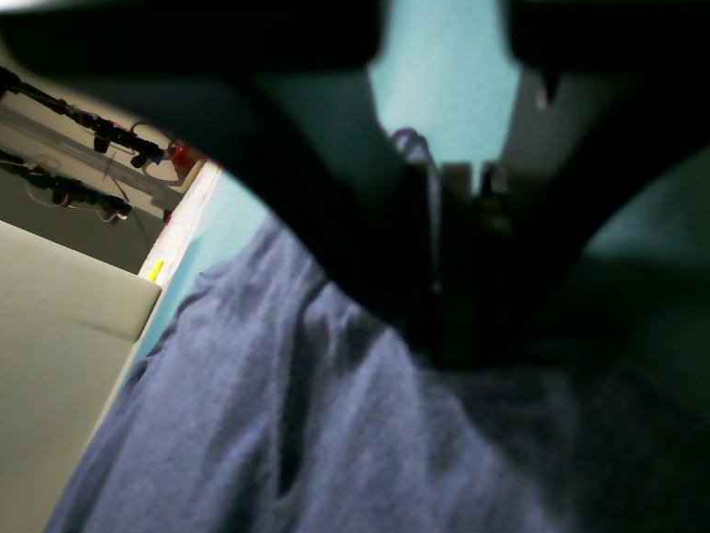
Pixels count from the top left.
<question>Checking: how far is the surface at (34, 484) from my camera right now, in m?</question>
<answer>0.679m</answer>
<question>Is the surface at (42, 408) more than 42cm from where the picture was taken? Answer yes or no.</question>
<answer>yes</answer>
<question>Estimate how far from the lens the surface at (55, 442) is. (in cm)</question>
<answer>70.6cm</answer>
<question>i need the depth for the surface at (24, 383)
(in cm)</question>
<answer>71.3cm</answer>
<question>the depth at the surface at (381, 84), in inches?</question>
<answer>11.9in</answer>
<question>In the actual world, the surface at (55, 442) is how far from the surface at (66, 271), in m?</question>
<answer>0.236m</answer>
